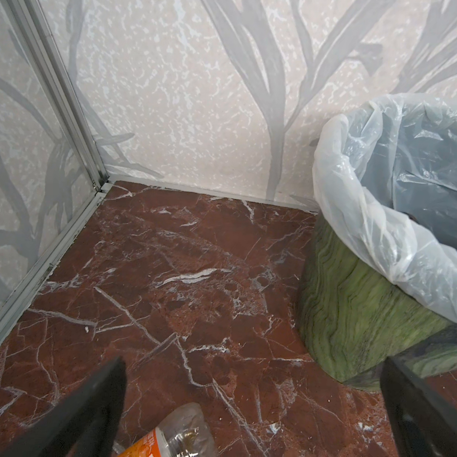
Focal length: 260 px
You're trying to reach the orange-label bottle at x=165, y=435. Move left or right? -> The answer is left.
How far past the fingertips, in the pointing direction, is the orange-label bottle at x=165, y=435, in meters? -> About 0.081 m along the axis.
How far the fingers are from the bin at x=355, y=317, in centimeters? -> roughly 17.0 cm
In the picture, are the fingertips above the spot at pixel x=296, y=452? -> Yes.
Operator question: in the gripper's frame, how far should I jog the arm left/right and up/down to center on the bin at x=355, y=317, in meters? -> The alignment correction needed for the bin at x=355, y=317 in the tool frame is 0.095 m to the right and 0.085 m down.
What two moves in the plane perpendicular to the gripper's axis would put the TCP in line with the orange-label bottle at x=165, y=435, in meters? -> It's 0.085 m to the left and 0.200 m down in the gripper's frame.
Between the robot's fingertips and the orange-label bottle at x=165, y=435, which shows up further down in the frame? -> In the frame, the orange-label bottle at x=165, y=435 appears further down.
